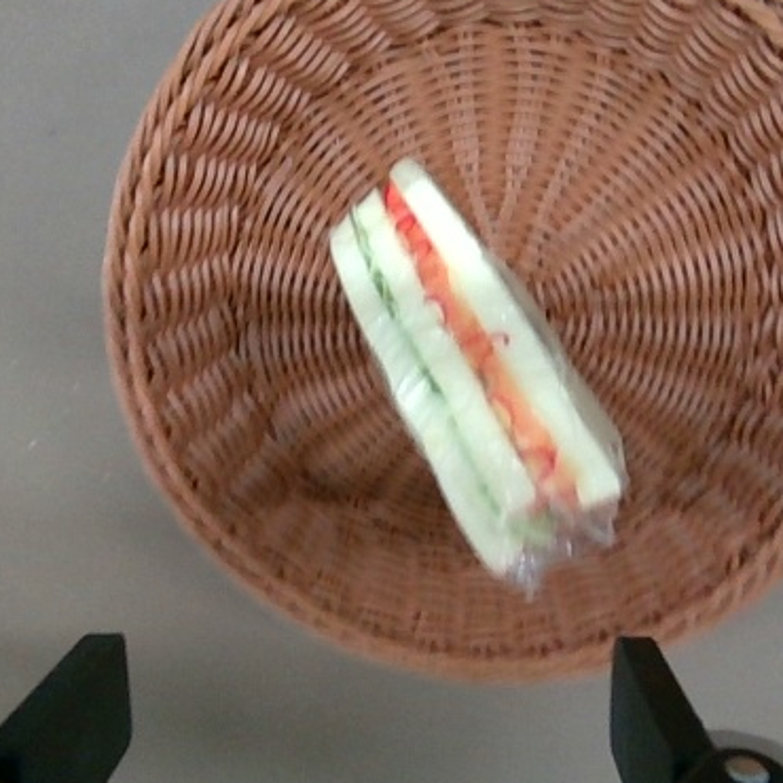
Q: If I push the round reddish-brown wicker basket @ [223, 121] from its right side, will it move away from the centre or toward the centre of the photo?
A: away from the centre
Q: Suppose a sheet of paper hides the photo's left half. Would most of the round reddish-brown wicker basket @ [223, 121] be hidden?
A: yes
